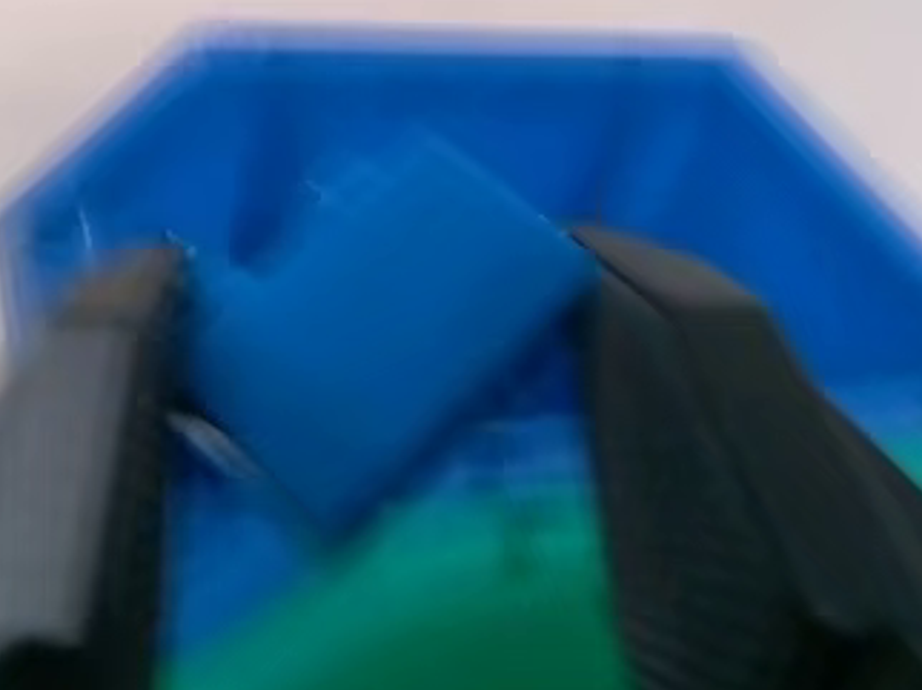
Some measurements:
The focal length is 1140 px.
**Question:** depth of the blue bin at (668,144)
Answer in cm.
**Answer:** The blue bin at (668,144) sits about 28.6cm away.

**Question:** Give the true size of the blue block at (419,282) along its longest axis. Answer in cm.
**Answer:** It's 2.9cm long.

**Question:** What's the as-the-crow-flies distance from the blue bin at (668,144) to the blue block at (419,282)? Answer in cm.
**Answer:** They're about 21.3cm apart.

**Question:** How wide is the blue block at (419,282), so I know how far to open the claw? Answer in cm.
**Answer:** Something like 1.9cm.

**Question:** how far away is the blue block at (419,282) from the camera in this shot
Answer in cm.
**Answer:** Close to 9.0cm.

